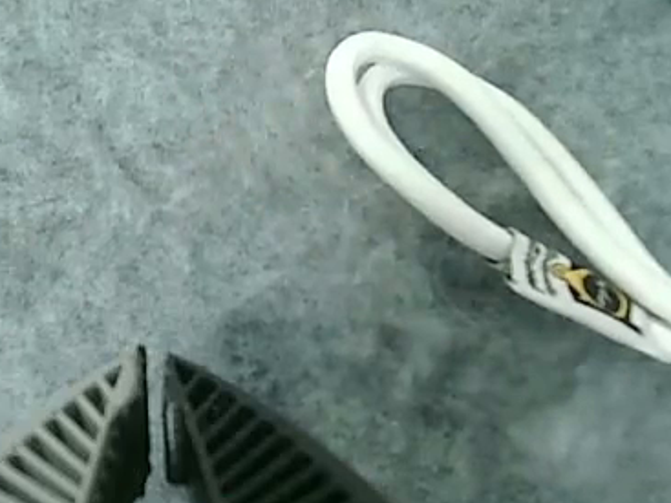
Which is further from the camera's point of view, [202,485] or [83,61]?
[83,61]

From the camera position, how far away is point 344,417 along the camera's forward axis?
0.531ft

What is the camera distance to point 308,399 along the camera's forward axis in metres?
0.162

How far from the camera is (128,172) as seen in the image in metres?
0.170

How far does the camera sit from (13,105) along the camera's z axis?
171 mm

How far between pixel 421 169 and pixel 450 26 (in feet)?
0.142

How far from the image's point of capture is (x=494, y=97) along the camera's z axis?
0.545ft

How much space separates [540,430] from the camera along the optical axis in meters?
0.166

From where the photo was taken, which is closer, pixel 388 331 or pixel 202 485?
pixel 202 485

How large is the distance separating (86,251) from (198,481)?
0.253 ft

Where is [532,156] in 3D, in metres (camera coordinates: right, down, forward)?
(0.037, -0.018, 0.163)

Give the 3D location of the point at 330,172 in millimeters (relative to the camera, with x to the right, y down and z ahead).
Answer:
(-1, -16, 175)

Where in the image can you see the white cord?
[529, 224]

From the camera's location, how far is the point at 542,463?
164mm

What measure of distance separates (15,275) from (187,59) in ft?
0.194

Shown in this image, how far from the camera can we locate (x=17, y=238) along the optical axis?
164 mm

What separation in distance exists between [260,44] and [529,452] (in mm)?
101
